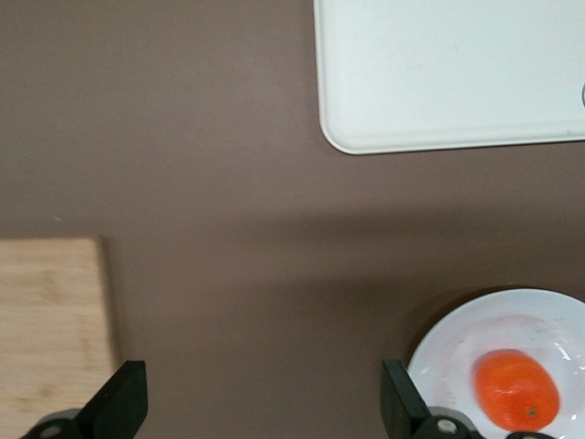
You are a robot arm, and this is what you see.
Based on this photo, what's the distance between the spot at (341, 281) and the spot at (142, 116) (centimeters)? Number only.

26.8

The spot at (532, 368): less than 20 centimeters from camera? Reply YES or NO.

NO

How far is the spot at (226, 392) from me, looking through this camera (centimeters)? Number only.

44.9

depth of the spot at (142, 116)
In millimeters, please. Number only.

404

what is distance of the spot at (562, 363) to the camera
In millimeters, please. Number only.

412

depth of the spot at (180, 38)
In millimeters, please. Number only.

390

